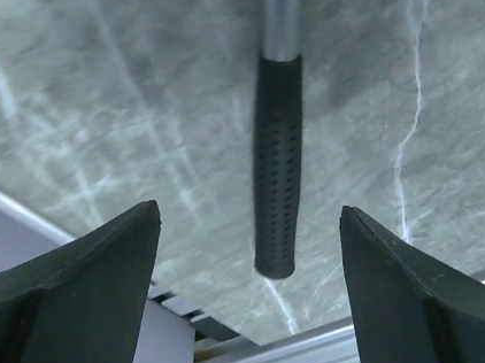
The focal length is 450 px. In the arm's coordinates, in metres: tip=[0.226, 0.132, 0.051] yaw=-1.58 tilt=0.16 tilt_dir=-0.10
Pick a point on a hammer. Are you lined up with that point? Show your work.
Hammer: pixel (278, 164)
Where the gripper would land: (251, 148)
Gap right in the image ≈ 0.010 m
Gap up in the image ≈ -0.006 m
Image right, in the arm's axes = (cos(yaw), sin(yaw)) = (cos(-1.58), sin(-1.58)) = (-0.009, -1.000)
Image up, in the arm's axes = (-sin(yaw), cos(yaw)) = (1.000, -0.009)
Move = gap right × image right + gap up × image up = 0.010 × (-0.009, -1.000) + (-0.006) × (1.000, -0.009) = (-0.006, -0.010) m
Target = tip + move = (0.226, 0.132) + (-0.006, -0.010) = (0.220, 0.122) m
Distance to move = √((-0.006)² + (-0.010)²) = 0.012 m
Lined up (within 0.02 m)? 0.012 < 0.02, so yes
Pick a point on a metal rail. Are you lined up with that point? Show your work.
Metal rail: pixel (333, 342)
Where the gripper would land: (251, 148)
Gap right in the image ≈ 0.053 m
Gap up in the image ≈ -0.190 m
Image right, in the arm's axes = (cos(yaw), sin(yaw)) = (cos(-1.58), sin(-1.58)) = (-0.009, -1.000)
Image up, in the arm's axes = (-sin(yaw), cos(yaw)) = (1.000, -0.009)
Move = gap right × image right + gap up × image up = 0.053 × (-0.009, -1.000) + (-0.190) × (1.000, -0.009) = (-0.190, -0.051) m
Target = tip + move = (0.226, 0.132) + (-0.190, -0.051) = (0.036, 0.081) m
Distance to move = √((-0.190)² + (-0.051)²) = 0.197 m
Lined up (within 0.02 m)? 0.197 ≥ 0.02, so no
